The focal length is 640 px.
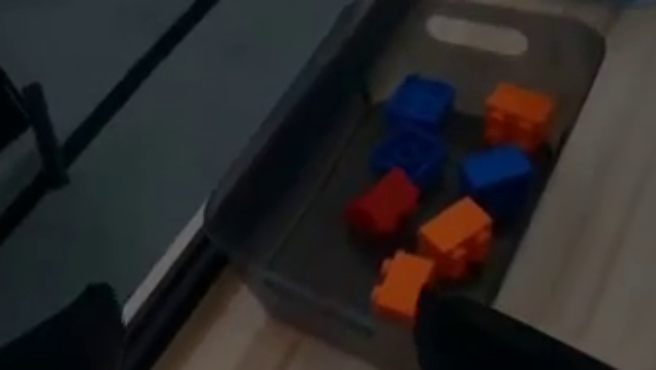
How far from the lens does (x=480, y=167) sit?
357mm

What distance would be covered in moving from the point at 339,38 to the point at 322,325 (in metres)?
0.17

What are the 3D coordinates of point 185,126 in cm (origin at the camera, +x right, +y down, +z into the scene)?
(-37.7, -15.5, 164.3)

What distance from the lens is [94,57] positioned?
6.122ft

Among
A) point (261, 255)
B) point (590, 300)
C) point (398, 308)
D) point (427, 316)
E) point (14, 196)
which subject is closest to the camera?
point (427, 316)

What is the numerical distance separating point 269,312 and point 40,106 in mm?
1605

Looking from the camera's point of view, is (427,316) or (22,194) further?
(22,194)

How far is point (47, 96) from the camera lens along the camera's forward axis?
179.1cm

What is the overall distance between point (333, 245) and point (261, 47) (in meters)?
1.47

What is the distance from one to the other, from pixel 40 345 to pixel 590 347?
310 mm

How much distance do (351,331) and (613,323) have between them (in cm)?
13.4

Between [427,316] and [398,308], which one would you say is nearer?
[427,316]

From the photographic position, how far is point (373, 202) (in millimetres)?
352

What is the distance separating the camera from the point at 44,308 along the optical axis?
136.0 centimetres

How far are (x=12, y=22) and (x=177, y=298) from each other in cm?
205.8

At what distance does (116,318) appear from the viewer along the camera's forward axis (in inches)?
3.64

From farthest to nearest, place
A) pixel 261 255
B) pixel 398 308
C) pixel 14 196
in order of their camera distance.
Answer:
pixel 14 196
pixel 261 255
pixel 398 308

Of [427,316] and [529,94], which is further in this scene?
[529,94]

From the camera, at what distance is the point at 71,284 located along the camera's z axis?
1.39 m

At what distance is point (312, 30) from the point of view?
1792 millimetres

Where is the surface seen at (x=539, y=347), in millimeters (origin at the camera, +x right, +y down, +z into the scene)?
(27, 21, 85)

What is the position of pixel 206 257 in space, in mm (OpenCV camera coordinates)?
(-72, 43, 367)

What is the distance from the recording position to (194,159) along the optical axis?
1.57 m
